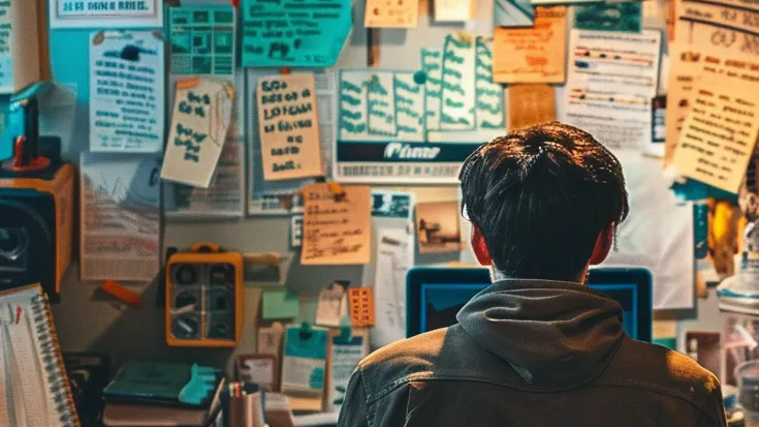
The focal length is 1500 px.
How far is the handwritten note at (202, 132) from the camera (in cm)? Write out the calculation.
Edge pixels: (209, 77), (190, 186)
True span ≈ 21.9 cm
Span in pixels = sqrt((209 - 190)^2 + (186 - 77)^2) = 111 px
Depth = focal length * true span / span in pixels = 1500 * 21.9 / 111 = 295.9 cm
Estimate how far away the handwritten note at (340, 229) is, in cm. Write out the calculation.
Edge pixels: (335, 182), (335, 265)
True span ≈ 16.7 cm
Span in pixels = 265 - 182 = 83 px
Depth = focal length * true span / span in pixels = 1500 * 16.7 / 83 = 301.8 cm
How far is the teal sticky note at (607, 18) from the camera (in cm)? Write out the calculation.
Edge pixels: (572, 14), (642, 17)
True span ≈ 13.8 cm
Span in pixels = sqrt((642 - 572)^2 + (17 - 14)^2) = 70 px
Depth = focal length * true span / span in pixels = 1500 * 13.8 / 70 = 295.7 cm
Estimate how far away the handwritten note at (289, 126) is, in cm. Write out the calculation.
Edge pixels: (283, 73), (295, 179)
True span ≈ 21.2 cm
Span in pixels = sqrt((295 - 283)^2 + (179 - 73)^2) = 107 px
Depth = focal length * true span / span in pixels = 1500 * 21.2 / 107 = 297.2 cm
